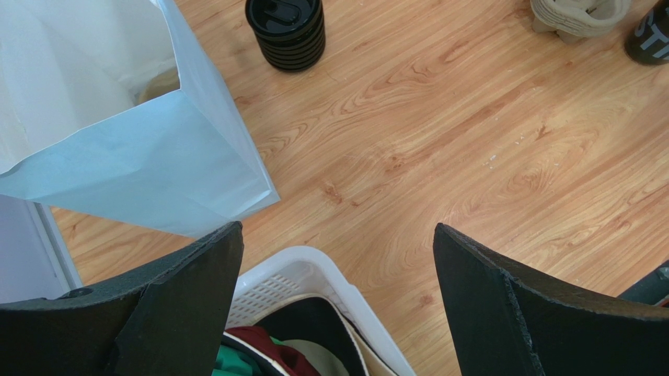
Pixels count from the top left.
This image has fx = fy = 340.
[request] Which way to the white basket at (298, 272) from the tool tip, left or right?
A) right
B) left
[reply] B)
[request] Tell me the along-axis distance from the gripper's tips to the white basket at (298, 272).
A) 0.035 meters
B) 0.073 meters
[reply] B)
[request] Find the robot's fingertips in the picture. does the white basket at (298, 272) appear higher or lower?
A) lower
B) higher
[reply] A)
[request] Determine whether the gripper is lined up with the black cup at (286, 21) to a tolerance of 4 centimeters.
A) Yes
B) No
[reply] B)
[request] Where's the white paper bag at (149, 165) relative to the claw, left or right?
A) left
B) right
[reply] A)
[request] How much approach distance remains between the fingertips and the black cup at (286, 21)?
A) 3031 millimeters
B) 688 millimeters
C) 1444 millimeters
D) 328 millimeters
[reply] D)
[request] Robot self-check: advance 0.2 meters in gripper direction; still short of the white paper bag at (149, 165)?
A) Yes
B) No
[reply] B)
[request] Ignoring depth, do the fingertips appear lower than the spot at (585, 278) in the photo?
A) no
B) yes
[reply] A)
